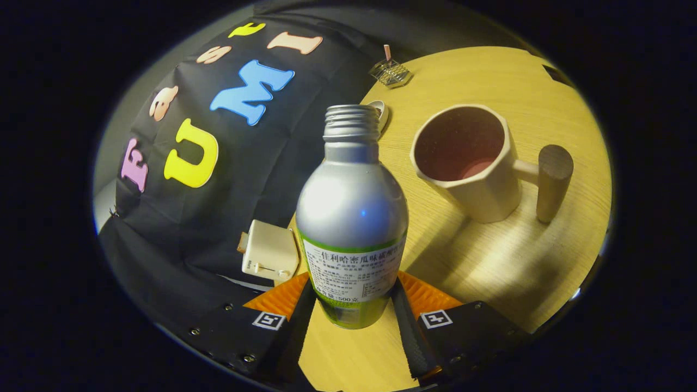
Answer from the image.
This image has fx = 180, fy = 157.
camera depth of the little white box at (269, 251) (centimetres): 39.6
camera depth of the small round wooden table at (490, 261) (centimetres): 13.6
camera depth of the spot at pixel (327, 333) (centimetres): 24.5
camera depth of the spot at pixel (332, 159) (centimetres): 8.7
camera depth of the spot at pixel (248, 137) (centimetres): 57.6
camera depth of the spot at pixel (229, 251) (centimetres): 67.5
